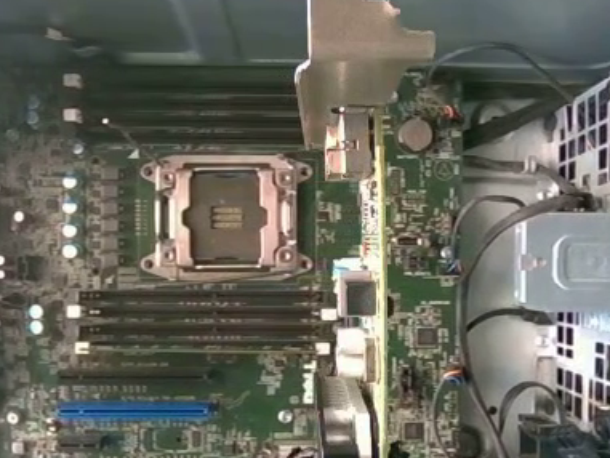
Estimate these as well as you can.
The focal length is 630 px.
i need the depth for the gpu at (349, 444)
5.1in.
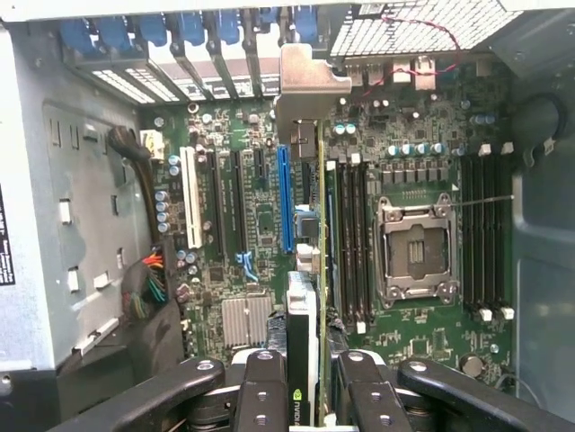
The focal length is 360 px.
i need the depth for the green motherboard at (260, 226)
12.5in.
